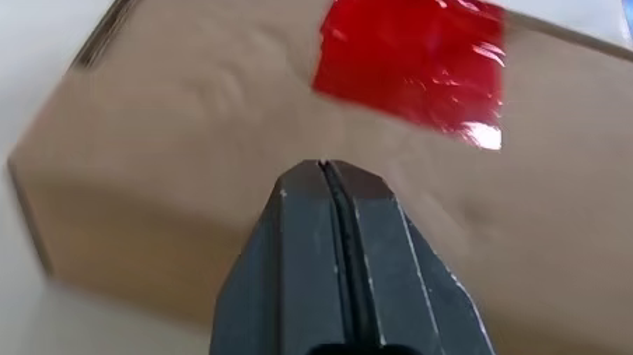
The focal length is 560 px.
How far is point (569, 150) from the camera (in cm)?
13.1
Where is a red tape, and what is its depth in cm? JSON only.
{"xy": [412, 51], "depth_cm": 14.6}
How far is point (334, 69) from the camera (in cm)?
13.8
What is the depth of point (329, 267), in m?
0.06
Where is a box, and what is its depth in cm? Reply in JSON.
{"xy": [132, 136], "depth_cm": 11.7}
